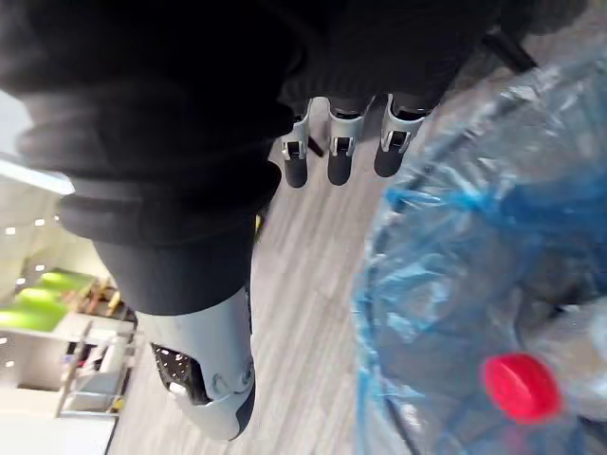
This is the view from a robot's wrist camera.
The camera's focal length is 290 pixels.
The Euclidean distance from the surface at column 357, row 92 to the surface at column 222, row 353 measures 8.3 cm.
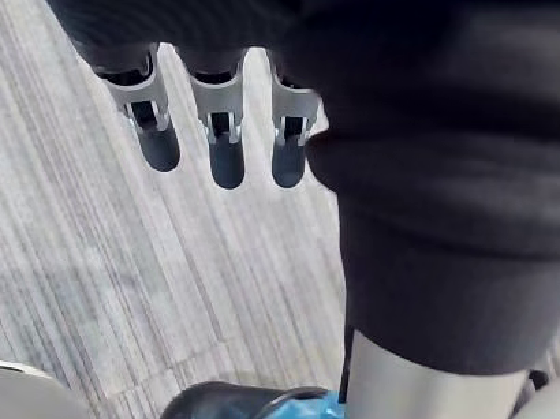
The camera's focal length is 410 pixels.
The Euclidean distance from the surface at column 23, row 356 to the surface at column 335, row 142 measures 55.5 cm.
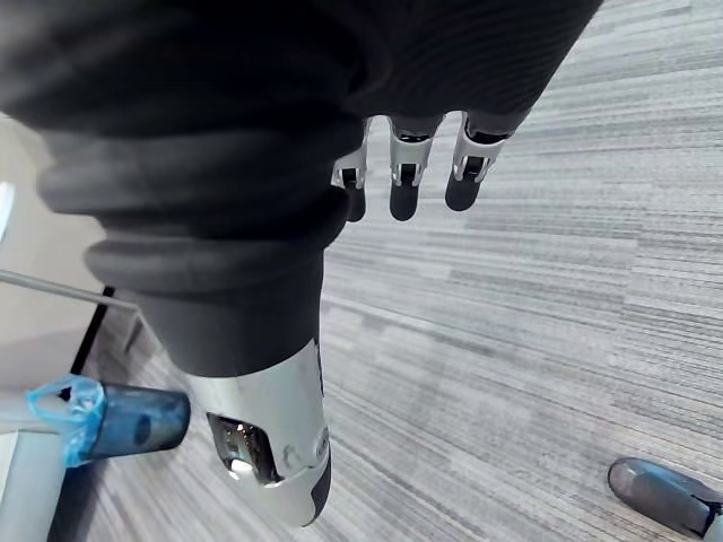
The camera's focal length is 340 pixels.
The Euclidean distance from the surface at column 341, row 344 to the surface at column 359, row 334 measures 5.9 cm.
